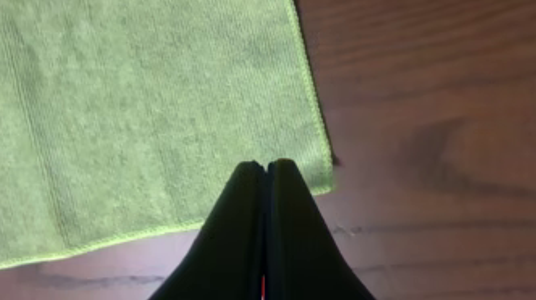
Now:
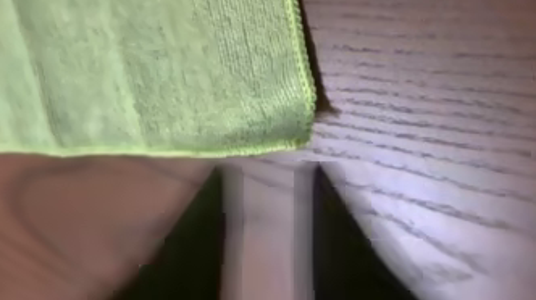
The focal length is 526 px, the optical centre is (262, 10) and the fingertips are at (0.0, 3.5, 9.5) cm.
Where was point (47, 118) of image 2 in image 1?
[51, 221]
